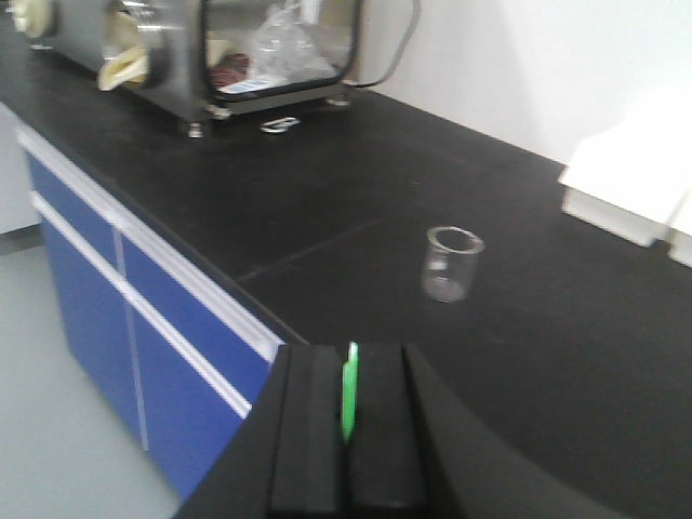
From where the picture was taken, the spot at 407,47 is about 122 centimeters away.
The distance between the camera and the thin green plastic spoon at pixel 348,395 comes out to 10 centimeters.
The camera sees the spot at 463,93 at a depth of 116 centimeters.
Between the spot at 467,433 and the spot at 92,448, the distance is 135 centimeters.
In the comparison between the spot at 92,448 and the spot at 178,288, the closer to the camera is the spot at 178,288.
